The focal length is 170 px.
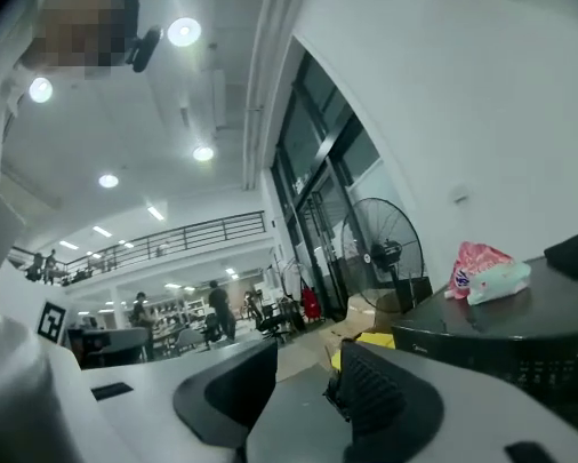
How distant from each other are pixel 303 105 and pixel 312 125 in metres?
0.571

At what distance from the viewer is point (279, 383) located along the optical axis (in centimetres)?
151.9

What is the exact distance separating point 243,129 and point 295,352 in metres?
5.495

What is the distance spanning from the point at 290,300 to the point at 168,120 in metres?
5.239

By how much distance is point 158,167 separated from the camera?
4.611m

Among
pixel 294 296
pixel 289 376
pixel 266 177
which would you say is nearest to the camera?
pixel 289 376

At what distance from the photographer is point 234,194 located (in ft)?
20.727

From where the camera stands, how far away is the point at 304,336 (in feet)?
9.618

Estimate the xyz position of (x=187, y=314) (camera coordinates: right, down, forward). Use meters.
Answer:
(-3.197, 2.488, 4.640)

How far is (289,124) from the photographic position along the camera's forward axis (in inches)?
158.33

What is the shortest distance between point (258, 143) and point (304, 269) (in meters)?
3.798

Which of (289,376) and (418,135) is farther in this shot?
(289,376)

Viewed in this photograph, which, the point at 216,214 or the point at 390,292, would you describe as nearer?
the point at 390,292

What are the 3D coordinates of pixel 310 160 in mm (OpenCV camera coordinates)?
(410, -1456, 3418)

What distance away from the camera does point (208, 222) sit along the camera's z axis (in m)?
5.576

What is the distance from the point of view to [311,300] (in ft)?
10.400

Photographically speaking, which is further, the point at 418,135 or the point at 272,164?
the point at 272,164

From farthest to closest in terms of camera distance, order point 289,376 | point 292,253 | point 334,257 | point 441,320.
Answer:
point 292,253 > point 334,257 > point 289,376 > point 441,320

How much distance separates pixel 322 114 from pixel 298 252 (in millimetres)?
3209

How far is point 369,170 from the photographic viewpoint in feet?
5.937

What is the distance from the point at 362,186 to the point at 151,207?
673.6 cm

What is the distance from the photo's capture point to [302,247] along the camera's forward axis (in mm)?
4342

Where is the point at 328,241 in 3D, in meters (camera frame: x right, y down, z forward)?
(0.683, 0.174, 2.930)
